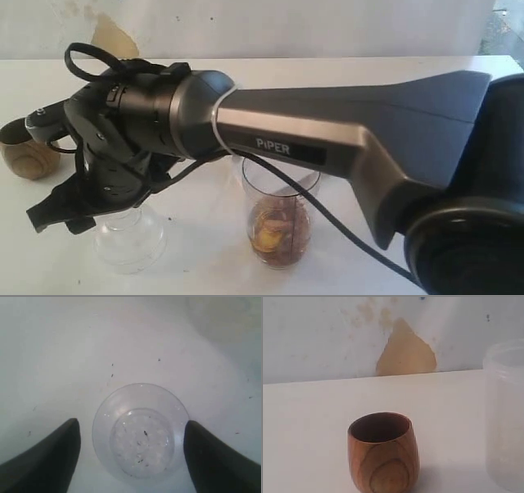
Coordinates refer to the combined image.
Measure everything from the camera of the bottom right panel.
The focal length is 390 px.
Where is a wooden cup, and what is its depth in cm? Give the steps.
Position in the image: (382, 455)
Edges: (349, 461), (418, 453)
Span in the image = √((418 - 349)² + (461 - 453)²) = 69 px
Actual span ≈ 7.0 cm
Depth = focal length · actual span / span in the image = 390 · 7.0 / 69 = 39.6 cm
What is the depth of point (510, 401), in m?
0.363
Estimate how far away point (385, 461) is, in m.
0.375
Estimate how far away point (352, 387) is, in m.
0.684
